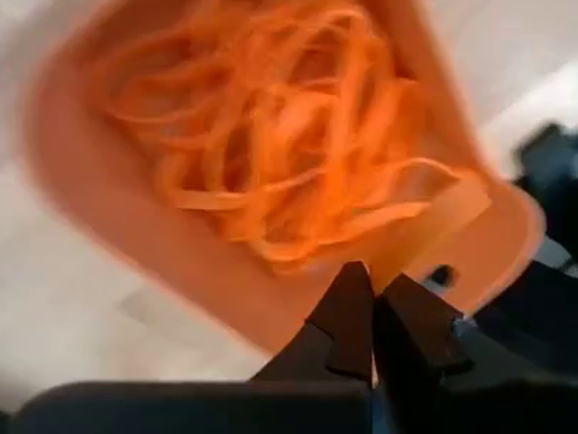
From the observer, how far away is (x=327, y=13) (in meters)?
0.126

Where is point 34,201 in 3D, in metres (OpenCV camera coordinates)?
(-0.086, -0.005, 0.161)

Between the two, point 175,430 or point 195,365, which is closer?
point 175,430

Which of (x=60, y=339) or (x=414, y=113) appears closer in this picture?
(x=414, y=113)

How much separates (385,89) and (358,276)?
8.0 centimetres

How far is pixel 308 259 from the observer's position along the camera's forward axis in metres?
0.188

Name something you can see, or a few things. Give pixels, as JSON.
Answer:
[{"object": "band", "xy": [440, 231]}]

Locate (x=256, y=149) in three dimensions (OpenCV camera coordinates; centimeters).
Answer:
(-1.0, -2.1, 14.0)

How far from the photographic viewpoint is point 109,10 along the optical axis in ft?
0.441

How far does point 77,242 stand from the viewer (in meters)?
0.174

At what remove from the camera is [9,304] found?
180 mm

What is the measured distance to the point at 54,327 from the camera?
19.2 centimetres

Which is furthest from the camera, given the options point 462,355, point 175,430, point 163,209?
point 163,209

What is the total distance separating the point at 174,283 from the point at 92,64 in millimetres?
68

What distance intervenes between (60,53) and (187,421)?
0.133 m

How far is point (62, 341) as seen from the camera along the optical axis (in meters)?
0.197

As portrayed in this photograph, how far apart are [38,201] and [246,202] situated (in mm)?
71

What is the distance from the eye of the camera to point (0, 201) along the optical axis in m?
0.157
